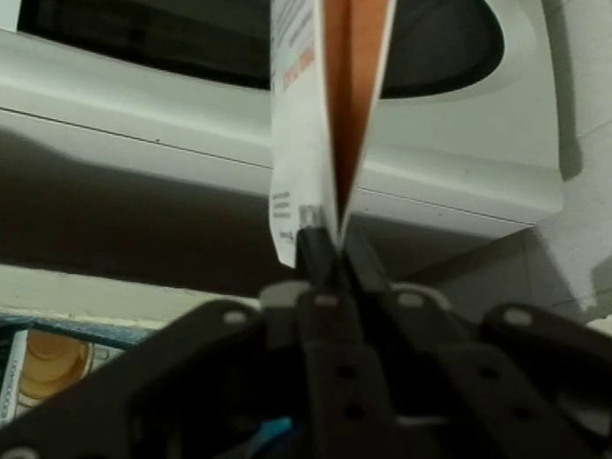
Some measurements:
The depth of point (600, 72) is 0.465 m.
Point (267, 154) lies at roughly 0.357 m from the camera.
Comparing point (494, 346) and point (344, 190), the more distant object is point (344, 190).
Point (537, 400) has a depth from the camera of 0.099 m.
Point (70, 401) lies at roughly 0.094 m from the camera.
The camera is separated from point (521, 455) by 0.084 m.
